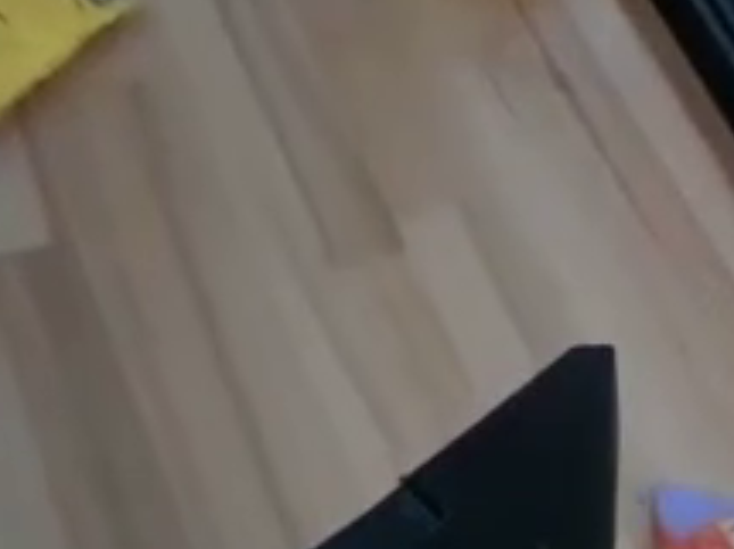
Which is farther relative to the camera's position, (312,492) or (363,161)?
(363,161)

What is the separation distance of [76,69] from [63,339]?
90 millimetres

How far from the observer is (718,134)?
0.429 meters

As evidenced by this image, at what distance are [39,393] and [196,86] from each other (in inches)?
4.34

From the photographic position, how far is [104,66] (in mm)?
370

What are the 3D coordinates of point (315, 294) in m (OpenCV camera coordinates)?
(-0.013, 0.006, 0.349)

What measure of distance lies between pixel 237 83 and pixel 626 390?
161mm

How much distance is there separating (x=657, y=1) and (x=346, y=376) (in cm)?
22.4

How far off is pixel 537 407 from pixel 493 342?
0.269 meters

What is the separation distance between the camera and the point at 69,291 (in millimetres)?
331

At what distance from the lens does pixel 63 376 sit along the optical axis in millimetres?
320

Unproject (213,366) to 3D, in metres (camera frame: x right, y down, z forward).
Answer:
(-0.040, 0.025, 0.331)

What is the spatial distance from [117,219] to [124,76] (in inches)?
2.03

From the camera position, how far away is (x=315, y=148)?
14.77 inches

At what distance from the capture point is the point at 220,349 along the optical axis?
13.15 inches

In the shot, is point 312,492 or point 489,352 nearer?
point 312,492

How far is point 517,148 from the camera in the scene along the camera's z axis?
398 mm

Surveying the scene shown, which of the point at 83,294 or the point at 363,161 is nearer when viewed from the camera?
the point at 83,294

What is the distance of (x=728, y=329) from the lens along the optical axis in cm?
38.3

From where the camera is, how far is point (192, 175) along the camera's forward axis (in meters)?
0.359

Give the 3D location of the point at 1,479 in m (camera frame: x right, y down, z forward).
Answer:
(-0.085, 0.049, 0.304)
